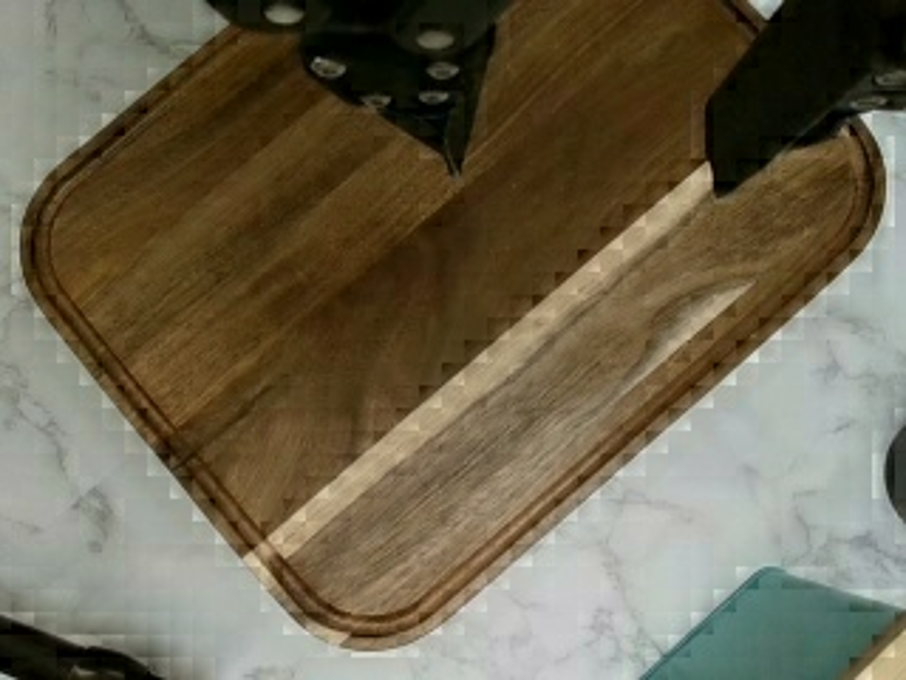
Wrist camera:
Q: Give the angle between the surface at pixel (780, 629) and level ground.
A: 83 degrees
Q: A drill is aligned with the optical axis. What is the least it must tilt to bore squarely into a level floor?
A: 5 degrees
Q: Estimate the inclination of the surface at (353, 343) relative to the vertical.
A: 88 degrees
